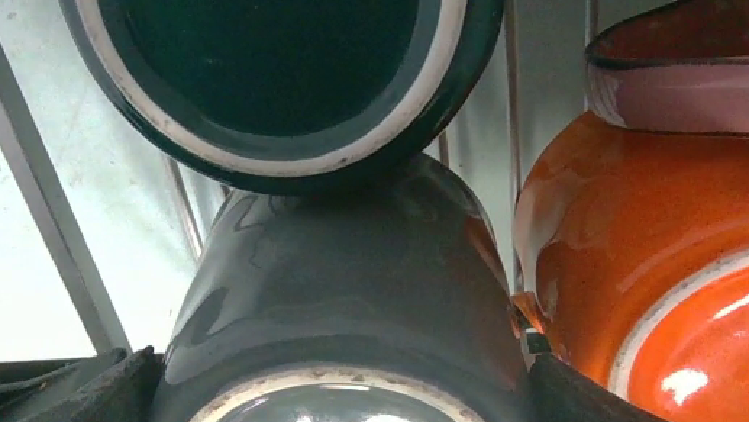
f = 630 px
Were the photo reflected across its horizontal midline, where would the orange mug at (748, 279) end up, left or right?
=> right
If something were placed exactly halfway between the orange mug at (748, 279) and the dark teal mug at (270, 32), would it appear to the right of the orange mug at (748, 279)?
=> no
With y measured upward from the image's bottom edge, is the y of the dark teal mug at (270, 32) less than the y of the orange mug at (748, 279)?
=> no
Suppose the image is rotated 180 degrees. Which of the orange mug at (748, 279) or the dark teal mug at (270, 32) would end up nearer the bottom edge?
=> the dark teal mug
